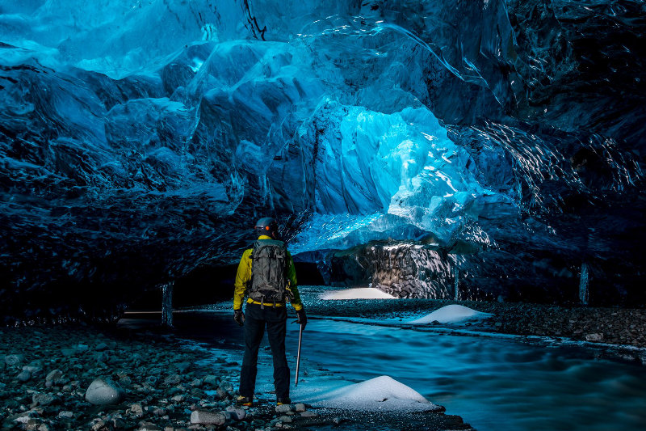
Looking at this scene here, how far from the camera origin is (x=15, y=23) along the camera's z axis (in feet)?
17.6

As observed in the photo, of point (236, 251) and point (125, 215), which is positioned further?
point (236, 251)

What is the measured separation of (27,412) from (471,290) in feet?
72.4

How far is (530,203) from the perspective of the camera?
12398mm

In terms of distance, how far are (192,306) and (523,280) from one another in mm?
17226

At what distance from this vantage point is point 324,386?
16.6 feet

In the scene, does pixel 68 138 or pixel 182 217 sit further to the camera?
pixel 182 217

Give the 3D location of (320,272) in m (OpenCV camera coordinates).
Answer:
(-0.15, 4.14, 33.16)

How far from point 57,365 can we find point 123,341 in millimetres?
2984

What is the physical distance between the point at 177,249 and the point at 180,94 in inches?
191

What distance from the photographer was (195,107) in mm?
7391

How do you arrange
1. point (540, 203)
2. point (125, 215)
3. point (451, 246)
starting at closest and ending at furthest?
point (125, 215) < point (540, 203) < point (451, 246)

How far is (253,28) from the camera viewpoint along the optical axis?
630 centimetres

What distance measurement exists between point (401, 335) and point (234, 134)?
626 centimetres

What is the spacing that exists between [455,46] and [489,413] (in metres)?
5.05

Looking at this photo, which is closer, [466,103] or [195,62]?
[195,62]

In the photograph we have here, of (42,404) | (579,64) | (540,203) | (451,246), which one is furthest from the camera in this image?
(451,246)

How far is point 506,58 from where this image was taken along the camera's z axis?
21.3ft

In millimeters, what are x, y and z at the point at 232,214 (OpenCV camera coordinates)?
(-2019, -18, 10062)

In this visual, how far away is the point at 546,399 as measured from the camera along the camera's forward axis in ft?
16.4

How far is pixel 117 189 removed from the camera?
7.59 metres

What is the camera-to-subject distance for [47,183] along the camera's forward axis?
6812 mm

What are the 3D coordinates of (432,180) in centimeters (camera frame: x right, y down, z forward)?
(434, -138, 1794)
